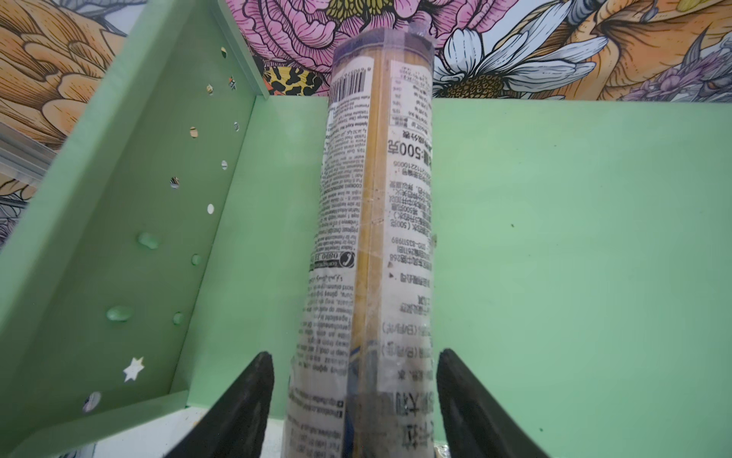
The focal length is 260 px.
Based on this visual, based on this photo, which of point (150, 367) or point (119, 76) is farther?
point (150, 367)

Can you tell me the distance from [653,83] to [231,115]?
589 mm

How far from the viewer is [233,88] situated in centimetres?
17.4

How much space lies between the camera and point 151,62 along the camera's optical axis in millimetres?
105

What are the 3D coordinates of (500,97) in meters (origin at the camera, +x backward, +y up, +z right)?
(-0.380, 0.170, 0.212)

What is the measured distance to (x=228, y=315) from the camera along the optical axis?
0.14 meters

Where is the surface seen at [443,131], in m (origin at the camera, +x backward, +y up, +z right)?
(-0.177, 0.058, 0.060)

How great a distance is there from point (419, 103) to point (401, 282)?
0.10 meters

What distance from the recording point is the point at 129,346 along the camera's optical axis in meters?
0.11

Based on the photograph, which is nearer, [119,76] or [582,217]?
[119,76]

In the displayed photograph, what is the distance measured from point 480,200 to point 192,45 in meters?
0.18

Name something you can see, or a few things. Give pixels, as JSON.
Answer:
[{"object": "clear blue-ended bag", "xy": [376, 218]}]

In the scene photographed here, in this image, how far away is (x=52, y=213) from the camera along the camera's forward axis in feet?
0.25

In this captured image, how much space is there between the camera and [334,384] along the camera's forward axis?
0.10m

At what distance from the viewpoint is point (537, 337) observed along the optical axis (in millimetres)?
129

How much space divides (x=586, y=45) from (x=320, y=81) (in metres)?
0.34

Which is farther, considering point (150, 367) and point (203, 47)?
point (203, 47)

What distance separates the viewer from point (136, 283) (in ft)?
0.37
